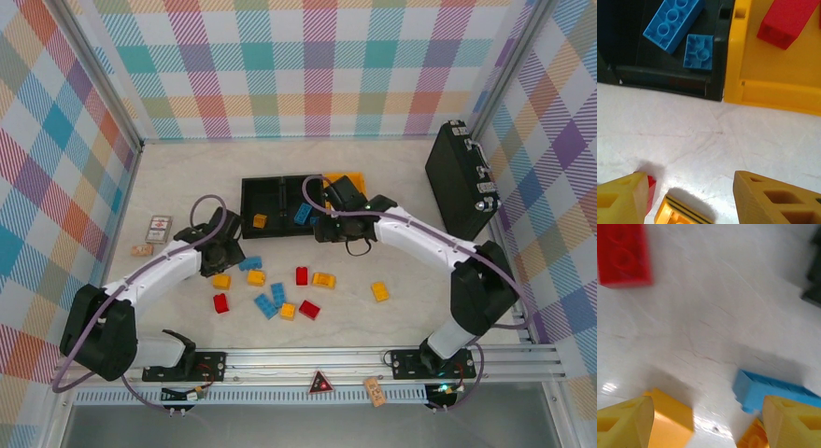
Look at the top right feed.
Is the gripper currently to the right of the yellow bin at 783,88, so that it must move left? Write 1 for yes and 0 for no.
0

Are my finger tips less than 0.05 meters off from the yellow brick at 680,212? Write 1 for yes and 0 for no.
0

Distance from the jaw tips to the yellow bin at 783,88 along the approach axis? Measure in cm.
Around 6.8 centimeters.

